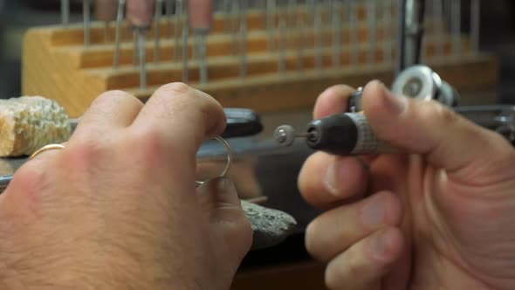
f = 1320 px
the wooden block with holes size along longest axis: 0.30 meters
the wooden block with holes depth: 0.80 meters
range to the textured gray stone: 0.56 meters
